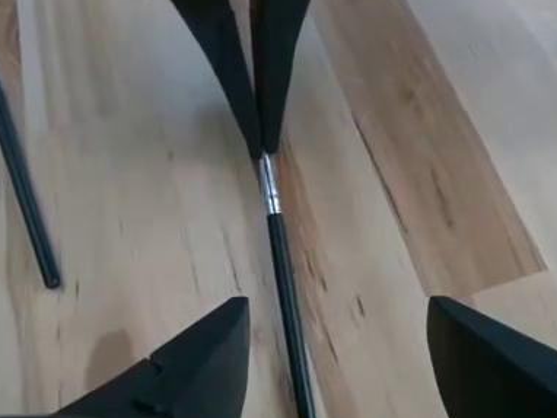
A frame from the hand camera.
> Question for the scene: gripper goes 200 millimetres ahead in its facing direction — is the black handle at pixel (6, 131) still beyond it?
no
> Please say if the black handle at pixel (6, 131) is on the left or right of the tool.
From what I can see, left.
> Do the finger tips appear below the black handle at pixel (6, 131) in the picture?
Yes.
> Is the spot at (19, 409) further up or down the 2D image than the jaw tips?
The spot at (19, 409) is further down in the 2D image.
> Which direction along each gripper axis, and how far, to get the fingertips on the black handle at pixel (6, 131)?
Shift 134 millimetres left, 27 millimetres up and 101 millimetres forward.
